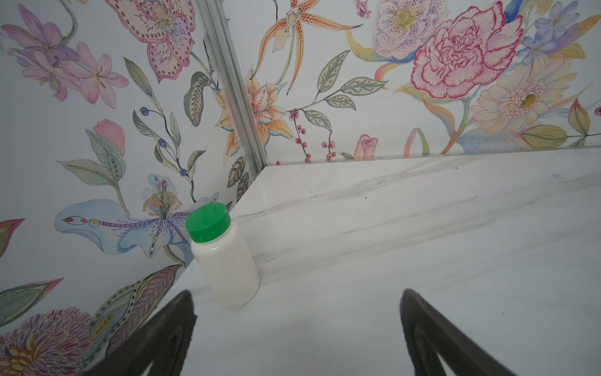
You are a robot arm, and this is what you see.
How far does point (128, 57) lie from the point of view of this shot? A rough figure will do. 11 inches
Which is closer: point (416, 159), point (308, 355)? point (308, 355)
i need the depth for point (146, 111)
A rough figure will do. 12 inches
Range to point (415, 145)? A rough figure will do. 18 inches
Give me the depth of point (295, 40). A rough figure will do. 17 inches
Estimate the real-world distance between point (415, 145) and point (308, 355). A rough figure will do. 17 inches
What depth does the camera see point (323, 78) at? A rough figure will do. 18 inches
